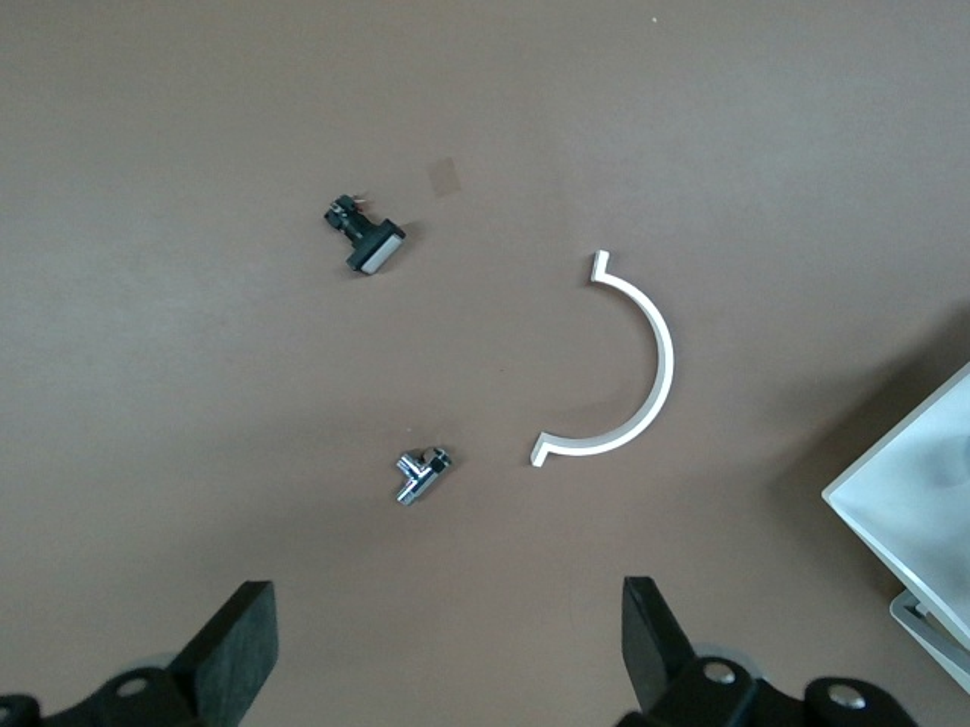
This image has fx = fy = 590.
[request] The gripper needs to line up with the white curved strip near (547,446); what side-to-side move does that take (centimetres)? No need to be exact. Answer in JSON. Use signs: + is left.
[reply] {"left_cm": -6}
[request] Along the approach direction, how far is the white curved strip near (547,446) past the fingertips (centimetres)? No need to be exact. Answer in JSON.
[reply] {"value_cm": 35}
